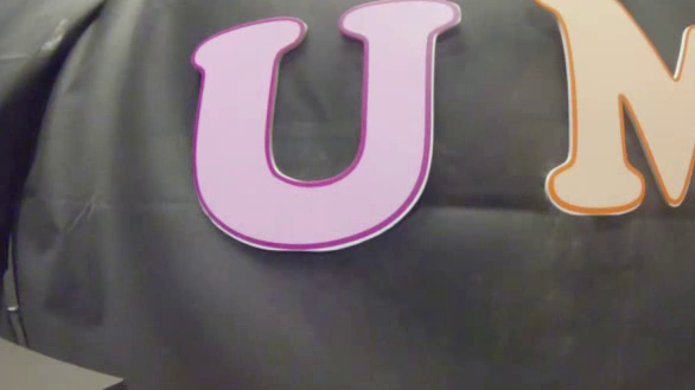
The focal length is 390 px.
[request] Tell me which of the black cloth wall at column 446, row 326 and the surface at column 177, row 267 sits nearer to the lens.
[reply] The black cloth wall at column 446, row 326.
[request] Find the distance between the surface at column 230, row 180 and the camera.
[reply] 317 mm.
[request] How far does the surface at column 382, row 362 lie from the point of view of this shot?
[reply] 272 mm.
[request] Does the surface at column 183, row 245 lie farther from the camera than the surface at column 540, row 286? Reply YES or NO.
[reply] YES.
